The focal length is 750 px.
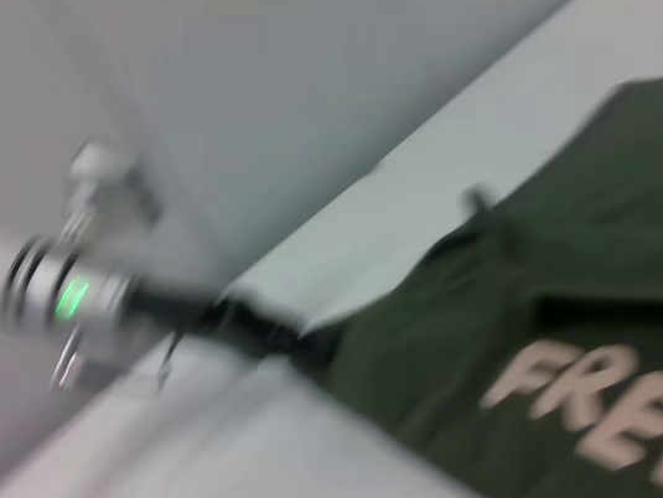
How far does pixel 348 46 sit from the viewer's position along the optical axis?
102.0 cm

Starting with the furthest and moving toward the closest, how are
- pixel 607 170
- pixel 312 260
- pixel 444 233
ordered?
1. pixel 312 260
2. pixel 444 233
3. pixel 607 170

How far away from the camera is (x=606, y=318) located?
0.408m

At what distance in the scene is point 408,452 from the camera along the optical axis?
0.432 metres

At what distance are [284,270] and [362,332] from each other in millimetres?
294

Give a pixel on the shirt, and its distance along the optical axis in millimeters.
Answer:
(610, 271), 451 millimeters

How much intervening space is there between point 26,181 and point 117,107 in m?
0.137

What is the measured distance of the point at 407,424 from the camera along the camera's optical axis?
1.495 feet

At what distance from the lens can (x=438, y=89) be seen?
1.093m

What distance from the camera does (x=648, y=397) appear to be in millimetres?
340

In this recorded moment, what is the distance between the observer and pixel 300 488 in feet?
1.605

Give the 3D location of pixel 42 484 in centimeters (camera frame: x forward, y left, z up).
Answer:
(79.4, 29.8, -24.4)

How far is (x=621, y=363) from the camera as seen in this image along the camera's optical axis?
1.212 feet

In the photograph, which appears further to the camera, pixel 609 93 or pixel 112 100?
pixel 112 100

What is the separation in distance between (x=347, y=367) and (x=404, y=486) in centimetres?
14.5

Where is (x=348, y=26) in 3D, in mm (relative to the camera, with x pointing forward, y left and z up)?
(1017, -24, 303)

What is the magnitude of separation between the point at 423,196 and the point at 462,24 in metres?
0.434

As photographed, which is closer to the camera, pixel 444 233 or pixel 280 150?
pixel 444 233
